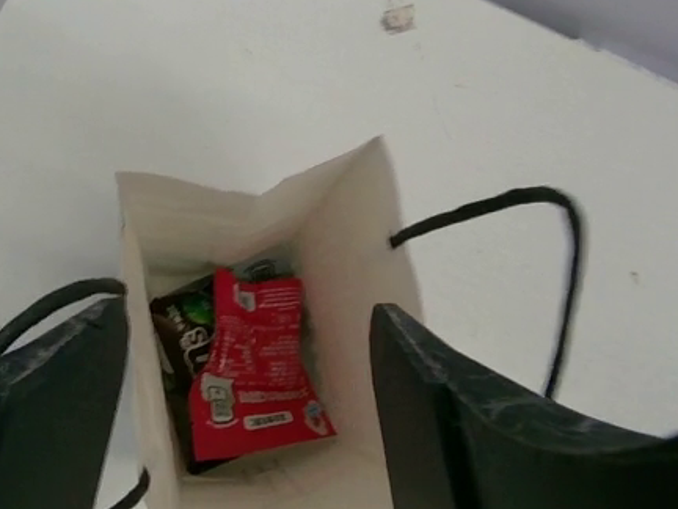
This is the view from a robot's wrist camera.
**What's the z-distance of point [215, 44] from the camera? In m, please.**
0.443 m.

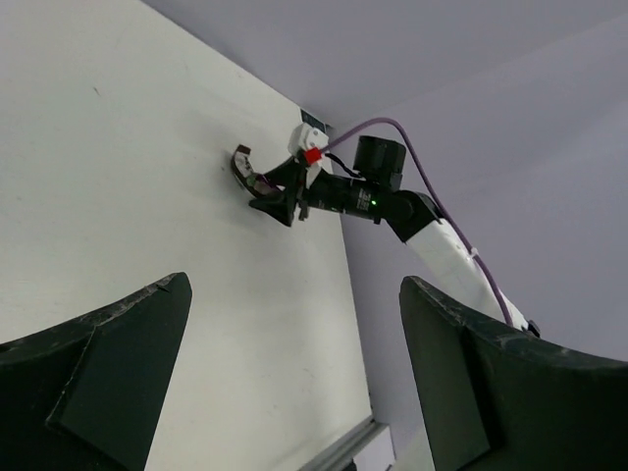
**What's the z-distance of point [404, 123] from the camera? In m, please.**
0.919 m.

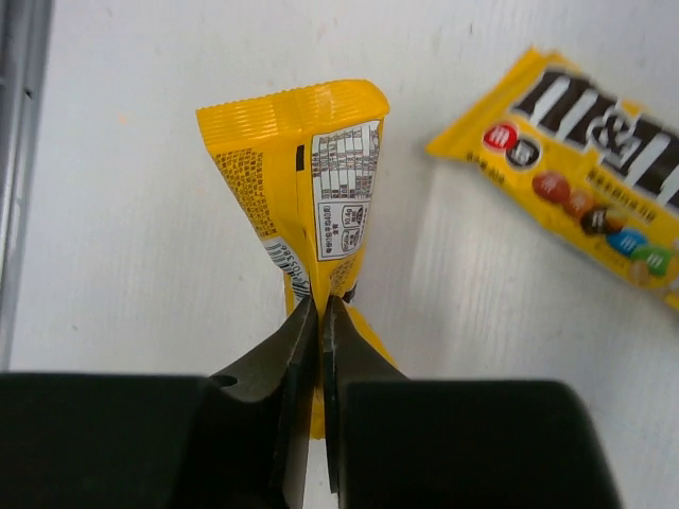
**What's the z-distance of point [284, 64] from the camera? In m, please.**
0.198 m.

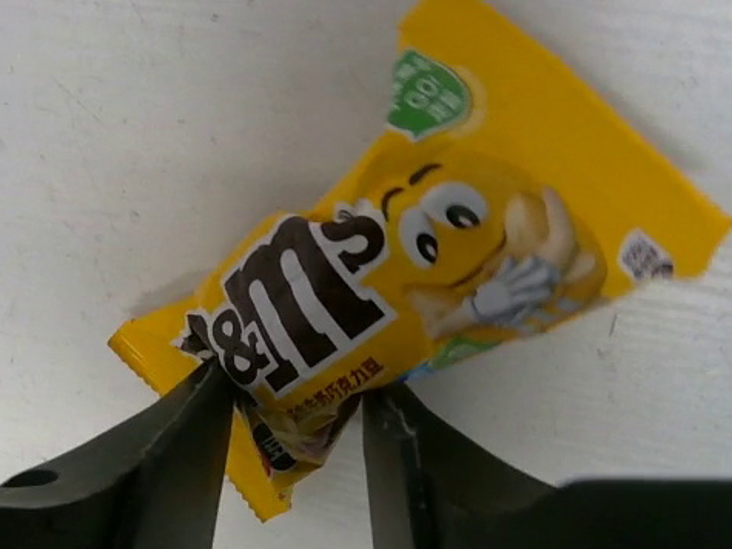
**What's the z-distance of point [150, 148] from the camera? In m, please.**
0.141 m.

